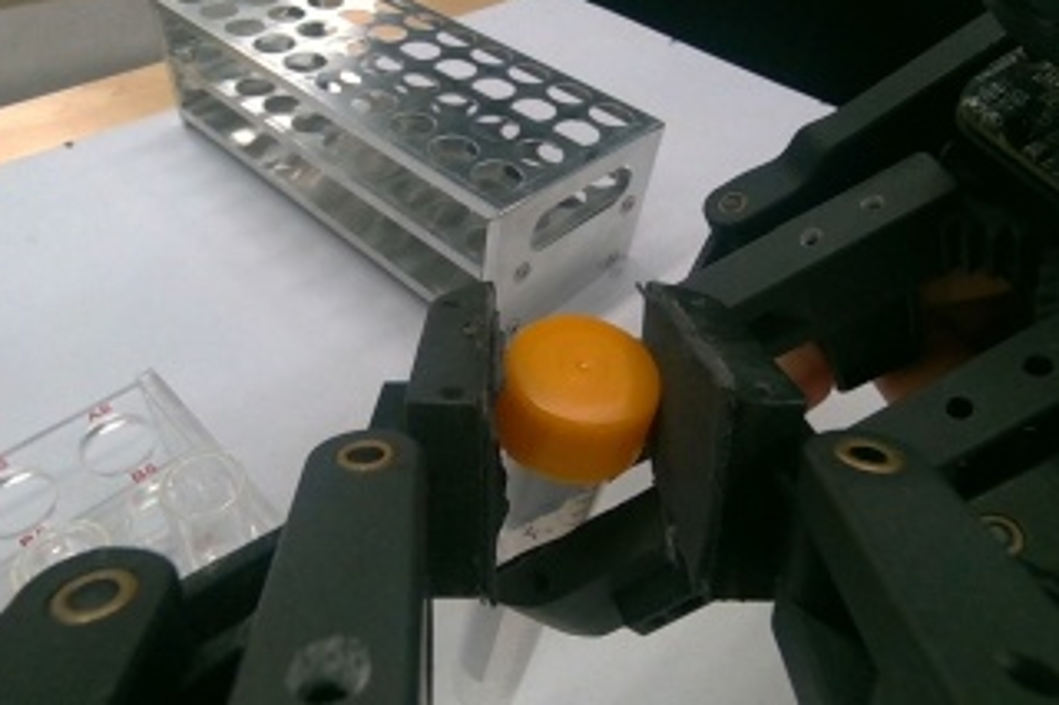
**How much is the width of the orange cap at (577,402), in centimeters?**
The orange cap at (577,402): about 2.0 cm.

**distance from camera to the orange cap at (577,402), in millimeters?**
It's roughly 91 mm from the lens.

